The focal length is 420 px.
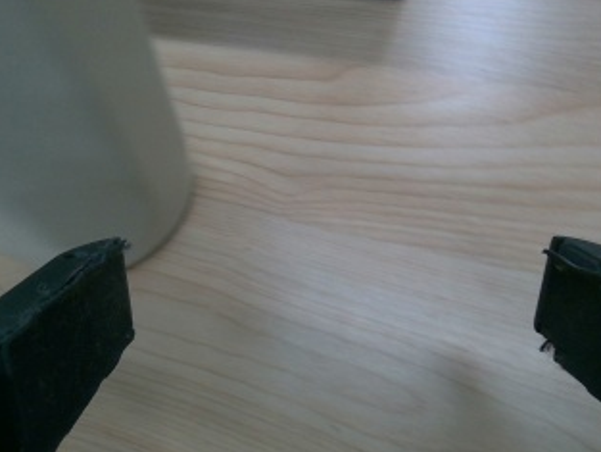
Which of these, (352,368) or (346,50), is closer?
(352,368)

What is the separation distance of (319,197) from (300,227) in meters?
0.01

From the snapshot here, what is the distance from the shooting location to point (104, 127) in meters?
0.10

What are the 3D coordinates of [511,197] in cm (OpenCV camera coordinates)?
(7.4, -1.0, 14.6)

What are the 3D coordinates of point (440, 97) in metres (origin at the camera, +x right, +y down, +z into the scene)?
(0.058, -0.053, 0.173)

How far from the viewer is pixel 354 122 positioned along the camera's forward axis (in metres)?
0.17

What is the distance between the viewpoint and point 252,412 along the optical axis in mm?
118

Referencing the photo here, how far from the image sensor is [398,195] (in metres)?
0.15

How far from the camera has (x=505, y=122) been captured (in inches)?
6.44

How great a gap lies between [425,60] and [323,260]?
107 mm

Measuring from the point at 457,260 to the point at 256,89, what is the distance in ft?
0.37

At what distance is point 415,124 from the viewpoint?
16.7 cm

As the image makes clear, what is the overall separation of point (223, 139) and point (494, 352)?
12.5cm

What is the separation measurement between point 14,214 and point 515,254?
152mm

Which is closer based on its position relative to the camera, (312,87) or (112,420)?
(112,420)

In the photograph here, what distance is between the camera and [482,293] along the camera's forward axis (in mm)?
130

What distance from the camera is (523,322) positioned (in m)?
0.12

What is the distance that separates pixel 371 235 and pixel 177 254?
6.8cm

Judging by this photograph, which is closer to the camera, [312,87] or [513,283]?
[513,283]

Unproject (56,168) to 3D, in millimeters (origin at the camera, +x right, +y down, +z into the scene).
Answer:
(-62, -15, 106)

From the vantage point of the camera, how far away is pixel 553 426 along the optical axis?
0.362 ft
